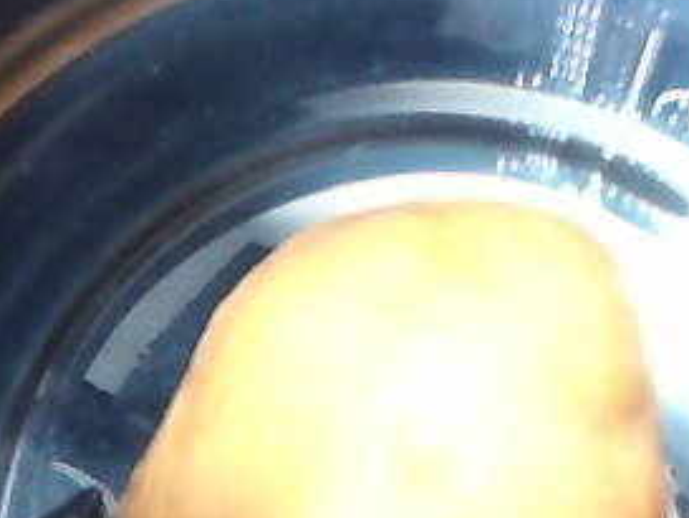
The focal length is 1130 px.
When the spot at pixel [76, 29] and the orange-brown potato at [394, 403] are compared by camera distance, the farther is the spot at pixel [76, 29].
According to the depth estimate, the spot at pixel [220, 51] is 165 millimeters from the camera.
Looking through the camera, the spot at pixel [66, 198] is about 170 millimeters away.
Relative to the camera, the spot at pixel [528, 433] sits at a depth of 102 millimeters.
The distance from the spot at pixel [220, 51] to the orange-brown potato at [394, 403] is 79 millimeters.
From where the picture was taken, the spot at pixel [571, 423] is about 105 millimeters away.
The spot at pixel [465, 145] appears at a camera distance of 176 millimeters.
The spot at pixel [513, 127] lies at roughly 173 millimeters from the camera.
